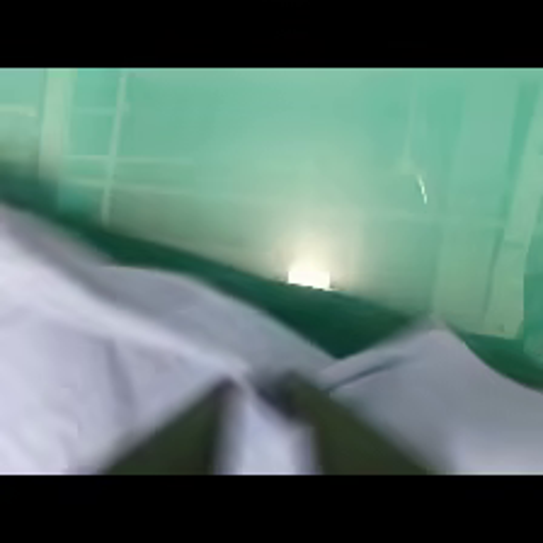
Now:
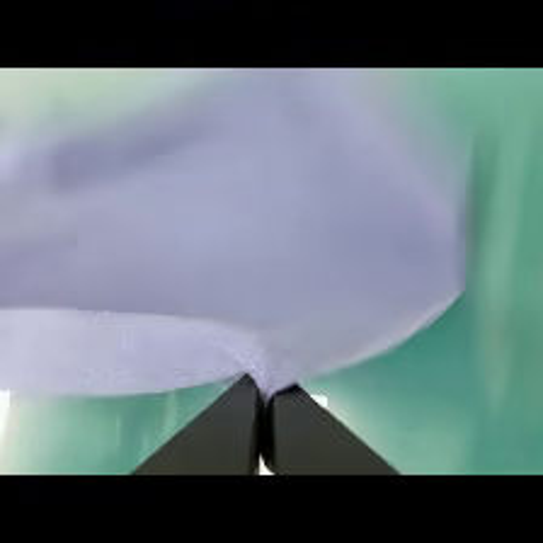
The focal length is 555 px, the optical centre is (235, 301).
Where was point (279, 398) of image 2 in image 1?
on the gripper
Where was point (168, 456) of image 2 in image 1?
on the gripper
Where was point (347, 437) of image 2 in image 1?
on the gripper
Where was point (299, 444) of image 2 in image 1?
on the gripper
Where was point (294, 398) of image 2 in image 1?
on the gripper
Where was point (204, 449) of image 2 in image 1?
on the gripper
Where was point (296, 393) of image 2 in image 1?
on the gripper
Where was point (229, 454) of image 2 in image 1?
on the gripper
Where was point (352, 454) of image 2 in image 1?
on the gripper
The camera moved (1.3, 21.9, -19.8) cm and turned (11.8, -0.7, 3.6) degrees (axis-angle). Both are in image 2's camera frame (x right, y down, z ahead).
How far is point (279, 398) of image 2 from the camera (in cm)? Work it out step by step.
Match in image 1: it moves with the camera, so can't triangulate
Depth by eye ≈ 14.4 cm
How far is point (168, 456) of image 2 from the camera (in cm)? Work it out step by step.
Match in image 1: it moves with the camera, so can't triangulate
Depth by eye ≈ 11.1 cm
